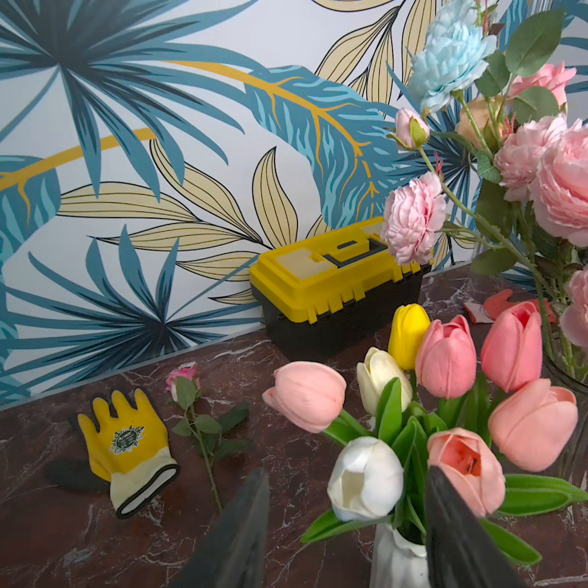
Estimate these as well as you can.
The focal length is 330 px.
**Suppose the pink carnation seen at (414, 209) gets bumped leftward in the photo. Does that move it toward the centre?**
Yes.

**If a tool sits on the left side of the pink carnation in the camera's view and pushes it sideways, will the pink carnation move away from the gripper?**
Yes.

